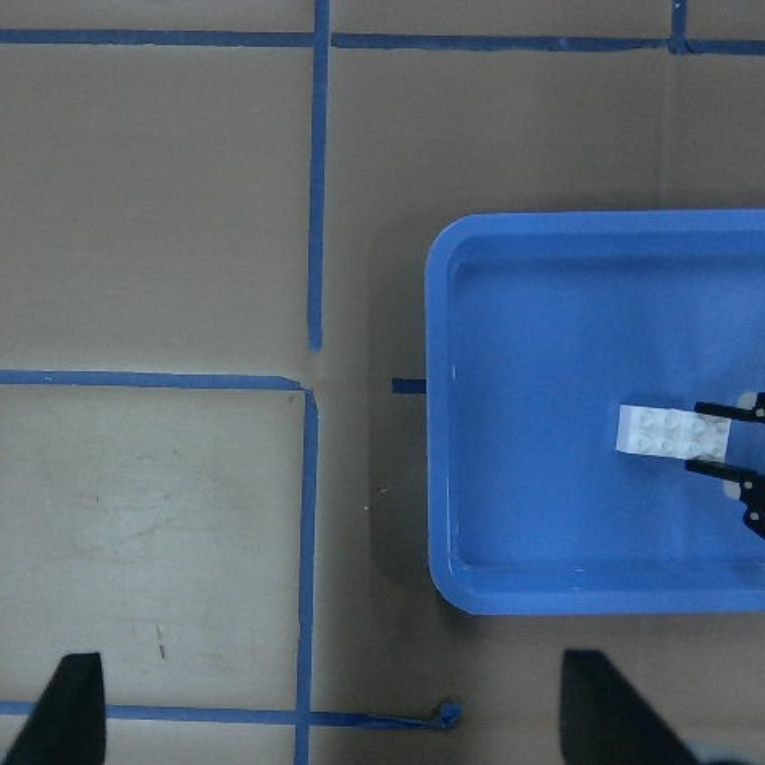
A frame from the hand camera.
Vertical offset of the blue tray at (570,315) w.r.t. gripper axis, end-effector frame. No need to be exact. Answer: 68 millimetres up
Work out how far left or right the blue tray at (570,315) is from the claw. No need to be exact. Answer: 190 millimetres right
Moving forward 800 millimetres along where it's aimed, does the hand stay short of the blue tray at (570,315)? True or false? Answer: false
